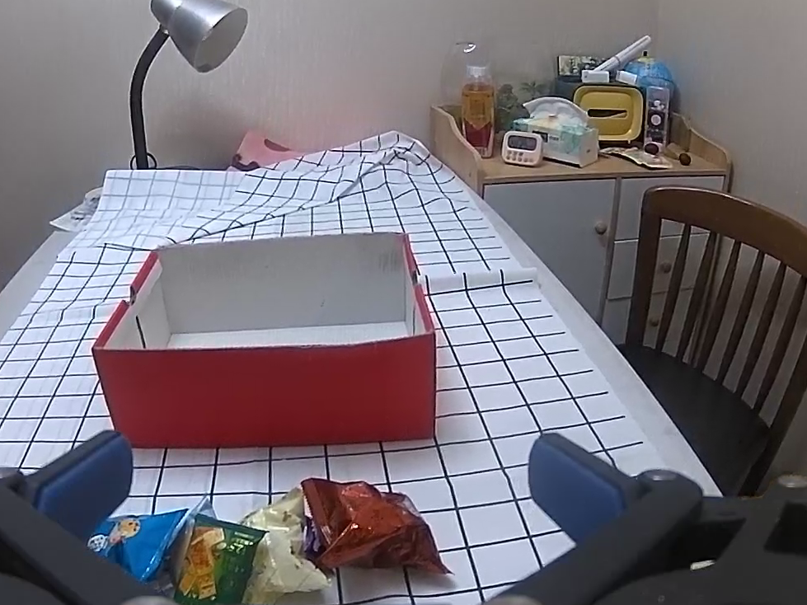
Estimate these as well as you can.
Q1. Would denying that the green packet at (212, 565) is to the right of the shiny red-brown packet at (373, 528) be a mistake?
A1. no

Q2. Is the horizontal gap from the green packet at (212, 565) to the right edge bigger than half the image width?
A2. yes

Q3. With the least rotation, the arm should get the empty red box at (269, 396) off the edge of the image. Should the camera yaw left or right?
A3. right

